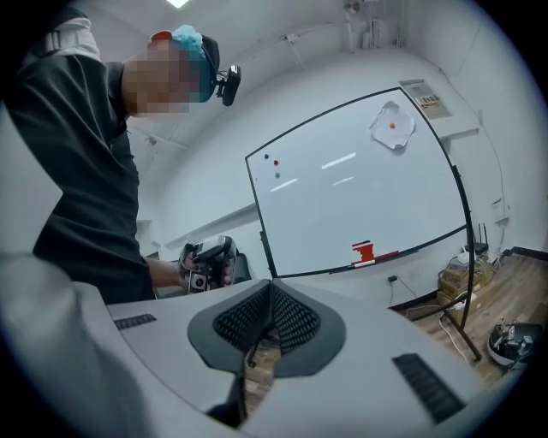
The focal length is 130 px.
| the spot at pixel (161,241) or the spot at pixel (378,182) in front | The spot at pixel (378,182). |
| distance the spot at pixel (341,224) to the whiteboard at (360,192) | 19.2 cm. |
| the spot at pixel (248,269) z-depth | 150.7 cm. |
